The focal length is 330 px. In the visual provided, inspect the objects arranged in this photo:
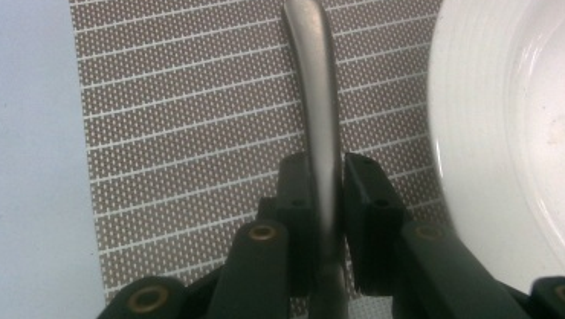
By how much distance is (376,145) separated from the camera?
0.125 m

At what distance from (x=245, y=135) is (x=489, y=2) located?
9.4cm

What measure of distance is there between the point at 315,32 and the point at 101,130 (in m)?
0.088

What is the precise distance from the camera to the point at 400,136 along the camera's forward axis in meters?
0.126

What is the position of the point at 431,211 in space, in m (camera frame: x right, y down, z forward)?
(0.055, 0.019, 0.120)

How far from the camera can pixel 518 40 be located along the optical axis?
0.107 metres

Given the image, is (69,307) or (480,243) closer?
(480,243)

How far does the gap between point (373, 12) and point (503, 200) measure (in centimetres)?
9.0

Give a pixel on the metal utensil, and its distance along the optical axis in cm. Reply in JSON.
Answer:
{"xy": [318, 92], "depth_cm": 11.6}

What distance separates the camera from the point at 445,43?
0.098 metres

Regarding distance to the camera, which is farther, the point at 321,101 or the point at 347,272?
the point at 321,101

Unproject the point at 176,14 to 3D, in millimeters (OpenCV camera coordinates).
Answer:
(-43, -60, 137)

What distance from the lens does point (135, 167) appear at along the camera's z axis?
0.123 metres

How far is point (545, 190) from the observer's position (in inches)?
4.52

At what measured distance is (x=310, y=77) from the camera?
0.118 meters

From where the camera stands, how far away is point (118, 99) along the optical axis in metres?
0.129

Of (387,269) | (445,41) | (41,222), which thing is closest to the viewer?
(387,269)

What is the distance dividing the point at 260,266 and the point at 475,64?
0.292 feet
